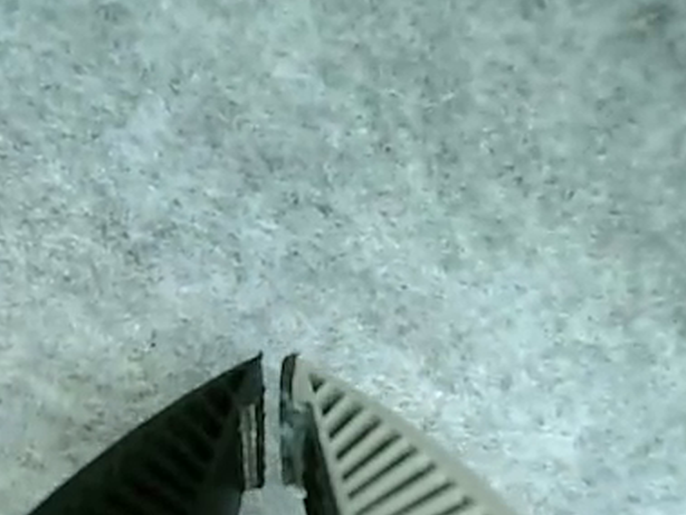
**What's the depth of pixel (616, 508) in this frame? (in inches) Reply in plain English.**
Pixel (616, 508) sits about 6in away.

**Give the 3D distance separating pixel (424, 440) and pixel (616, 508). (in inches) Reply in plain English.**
Around 3in.

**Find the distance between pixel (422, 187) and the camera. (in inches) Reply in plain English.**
5in or so.

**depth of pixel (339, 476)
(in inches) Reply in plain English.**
It's about 4in away.

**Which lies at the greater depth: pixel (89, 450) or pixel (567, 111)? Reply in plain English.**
Pixel (89, 450) is further away.

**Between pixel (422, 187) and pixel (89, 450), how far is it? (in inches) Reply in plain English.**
Around 3in, point to point.

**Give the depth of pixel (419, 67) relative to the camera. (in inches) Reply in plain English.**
The camera is 5in from pixel (419, 67).

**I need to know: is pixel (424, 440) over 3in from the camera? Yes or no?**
yes

